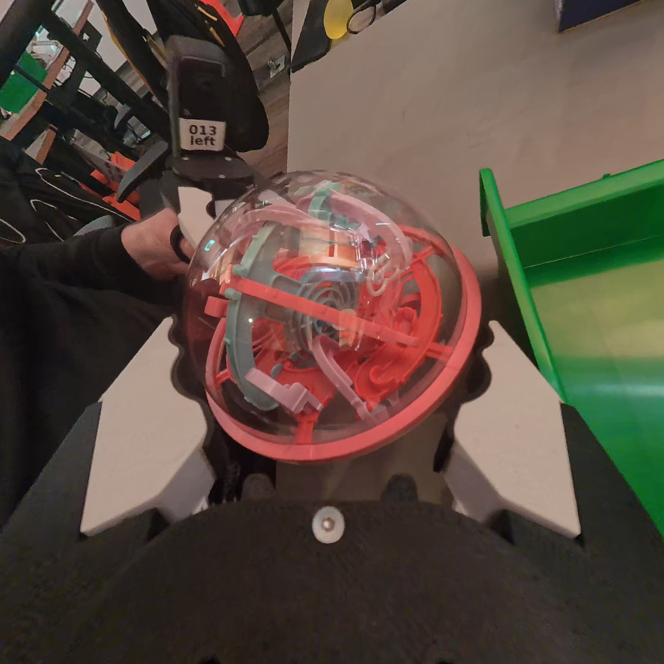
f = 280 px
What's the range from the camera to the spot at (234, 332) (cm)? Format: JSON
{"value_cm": 11.7}

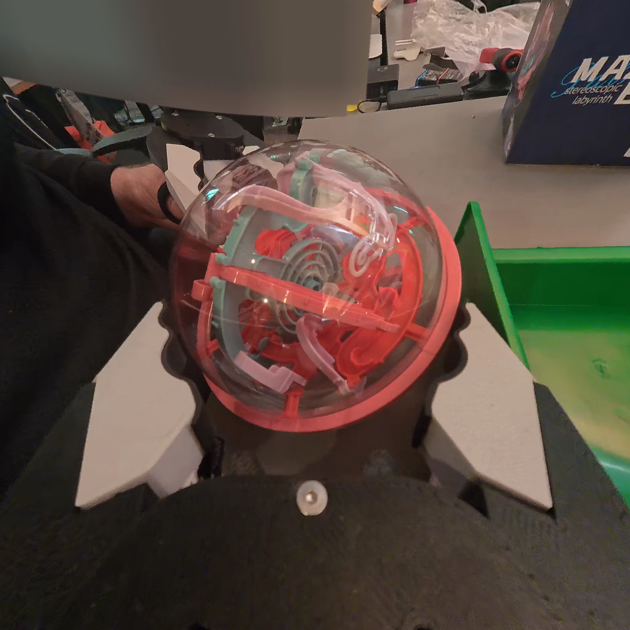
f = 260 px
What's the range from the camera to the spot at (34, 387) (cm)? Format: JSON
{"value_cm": 15.7}

